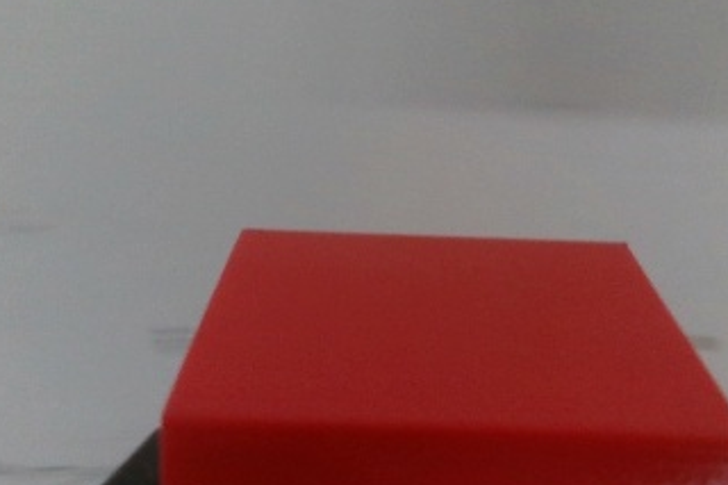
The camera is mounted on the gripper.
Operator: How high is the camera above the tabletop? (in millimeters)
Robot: It's 203 mm up.
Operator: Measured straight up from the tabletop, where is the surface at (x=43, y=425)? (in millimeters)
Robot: Its height is 0 mm.
